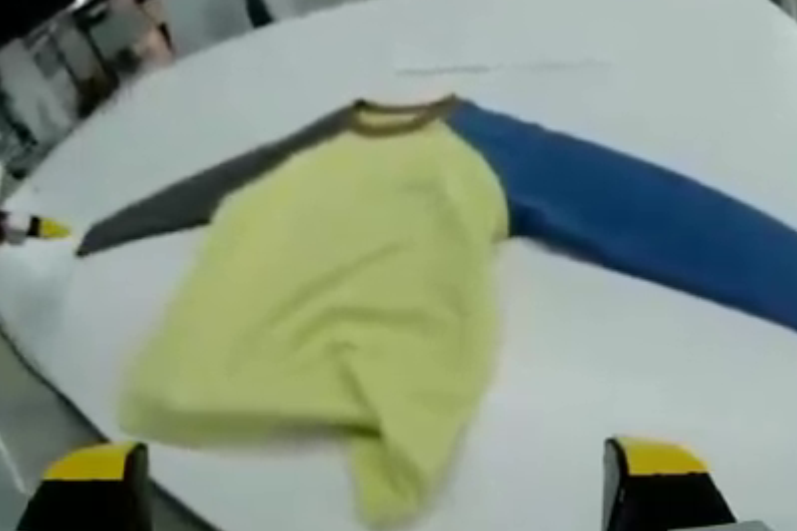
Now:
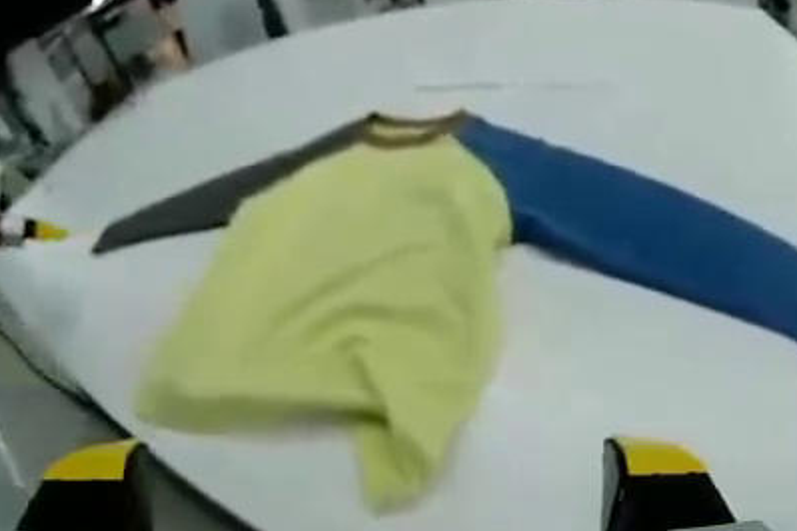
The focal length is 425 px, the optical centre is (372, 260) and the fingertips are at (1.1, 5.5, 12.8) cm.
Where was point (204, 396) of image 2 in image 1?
[191, 407]
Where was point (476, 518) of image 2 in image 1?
out of view
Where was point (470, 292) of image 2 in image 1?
[464, 290]
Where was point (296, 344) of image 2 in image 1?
[284, 351]
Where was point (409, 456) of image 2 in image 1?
[403, 471]
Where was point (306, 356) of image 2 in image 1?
[294, 364]
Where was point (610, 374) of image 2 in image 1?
[614, 375]
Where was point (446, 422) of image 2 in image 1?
[440, 434]
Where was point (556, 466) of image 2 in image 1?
[558, 476]
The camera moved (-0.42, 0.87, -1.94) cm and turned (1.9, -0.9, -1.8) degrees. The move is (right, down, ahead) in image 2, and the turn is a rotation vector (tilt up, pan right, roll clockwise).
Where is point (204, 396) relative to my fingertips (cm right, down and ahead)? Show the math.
Same point in image 1: (191, 407)
Lens distortion: too large to triangulate
Depth by eye: about 27.3 cm
Right of the camera: about -11.9 cm
Down from the camera: about 9.6 cm
From the fingertips = (right, down, depth) - fingertips = (-11.9, 9.6, 27.3) - (1.1, 5.5, 12.8) = (-13.0, 4.1, 14.5) cm
Between the fingers? no
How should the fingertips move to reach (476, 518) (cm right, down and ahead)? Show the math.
Same point in image 1: out of view, so can't triangulate
Depth by eye: about 18.7 cm
Right of the camera: about 5.4 cm
Down from the camera: about 13.4 cm
From the fingertips = (right, down, depth) - fingertips = (5.4, 13.4, 18.7) - (1.1, 5.5, 12.8) = (4.3, 7.9, 5.9) cm
Between the fingers? no
